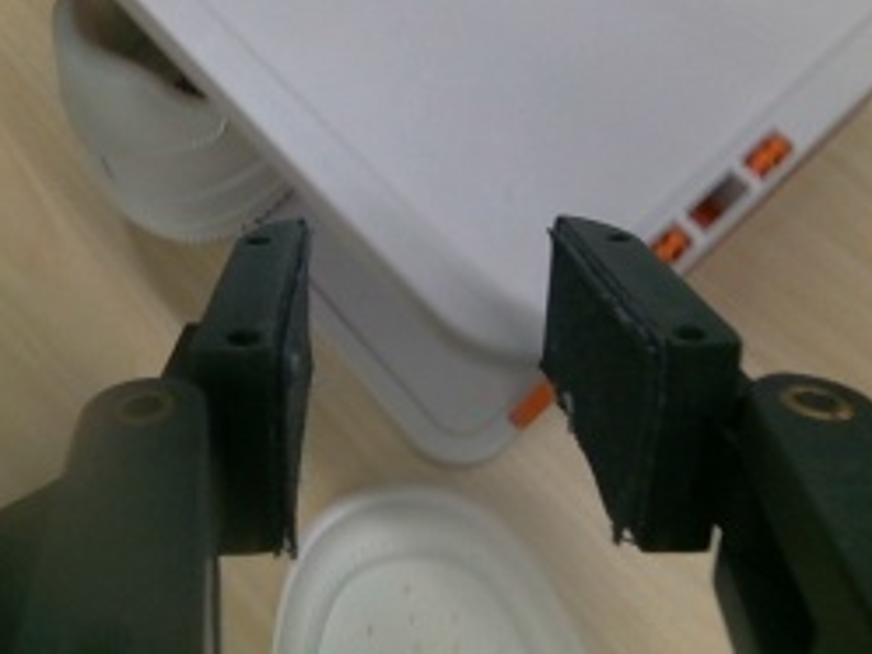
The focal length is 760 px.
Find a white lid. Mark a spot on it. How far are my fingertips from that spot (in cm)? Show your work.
Where the fingertips would meet: pixel (423, 278), depth ~ 11.2 cm
White lid: pixel (418, 578), depth ~ 21.2 cm
Forward = object depth - fingertip depth = 21.2 - 11.2 = 10.0 cm
Right of the fingertips ~ 0.7 cm
Down from the fingertips ~ 9.0 cm
Total distance = sqrt(forward**2 + right**2 + down**2) = sqrt(10.0**2 + 0.7**2 + 9.0**2) = 13.5 cm
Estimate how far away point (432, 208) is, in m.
0.132
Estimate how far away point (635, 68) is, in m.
0.142
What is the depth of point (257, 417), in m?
0.074
